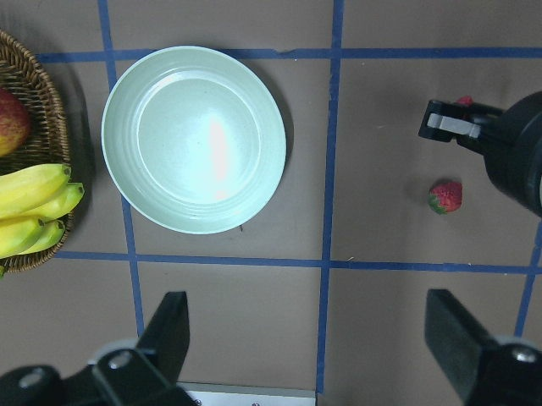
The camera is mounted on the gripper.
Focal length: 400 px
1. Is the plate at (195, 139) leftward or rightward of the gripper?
left
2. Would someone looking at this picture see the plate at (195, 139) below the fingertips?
no
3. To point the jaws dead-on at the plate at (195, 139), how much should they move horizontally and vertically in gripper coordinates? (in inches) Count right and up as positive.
-4.2, 1.9
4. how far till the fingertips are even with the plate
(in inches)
11.2
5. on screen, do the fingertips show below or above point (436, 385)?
above
